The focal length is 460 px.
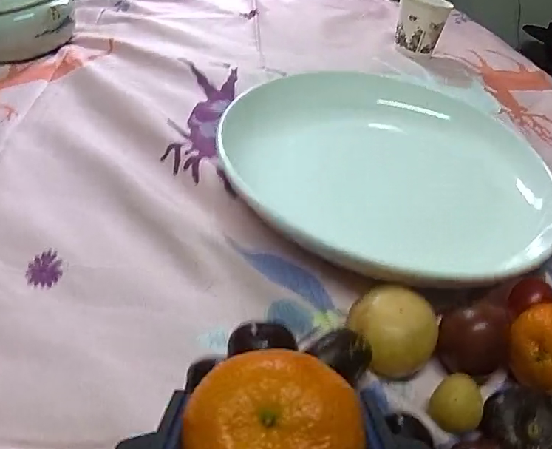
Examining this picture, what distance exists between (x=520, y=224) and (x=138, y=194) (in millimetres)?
268

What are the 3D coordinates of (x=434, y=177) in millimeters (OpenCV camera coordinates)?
(121, -38, 332)

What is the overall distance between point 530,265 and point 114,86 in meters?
0.384

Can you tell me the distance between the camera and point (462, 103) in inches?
15.09

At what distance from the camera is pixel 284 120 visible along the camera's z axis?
1.176 feet

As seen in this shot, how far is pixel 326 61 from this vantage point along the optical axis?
0.511m

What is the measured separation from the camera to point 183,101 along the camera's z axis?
0.407 meters

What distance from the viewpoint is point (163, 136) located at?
0.342 metres

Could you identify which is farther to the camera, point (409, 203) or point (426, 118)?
point (426, 118)

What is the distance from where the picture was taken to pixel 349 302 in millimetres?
243

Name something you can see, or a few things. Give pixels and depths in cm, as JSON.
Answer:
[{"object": "white oval plate", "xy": [536, 252], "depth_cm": 24.0}, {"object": "lidded white jar", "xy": [26, 23], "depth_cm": 47.9}, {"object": "paper cup", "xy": [423, 23], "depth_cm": 51.8}, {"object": "orange mandarin", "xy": [273, 439], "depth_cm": 8.3}]

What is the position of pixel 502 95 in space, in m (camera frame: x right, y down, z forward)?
(0.268, -0.161, 0.480)

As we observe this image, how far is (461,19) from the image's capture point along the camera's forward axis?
72.0 centimetres

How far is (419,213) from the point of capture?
0.977 feet

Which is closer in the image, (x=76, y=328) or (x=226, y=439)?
(x=226, y=439)

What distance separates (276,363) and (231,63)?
43.5 centimetres

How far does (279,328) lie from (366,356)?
0.040 meters

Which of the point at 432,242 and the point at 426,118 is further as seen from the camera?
the point at 426,118
